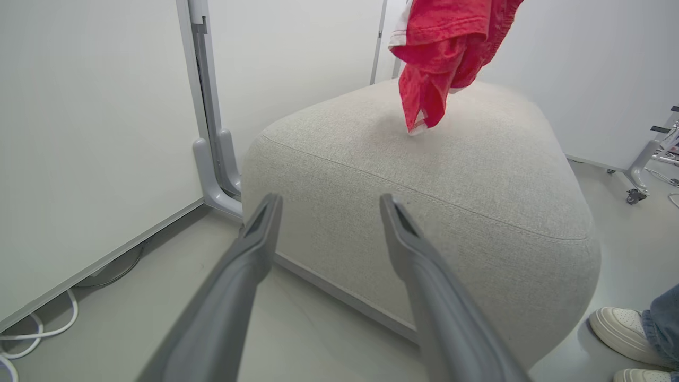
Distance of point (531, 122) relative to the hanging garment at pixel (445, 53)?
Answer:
40.2 centimetres
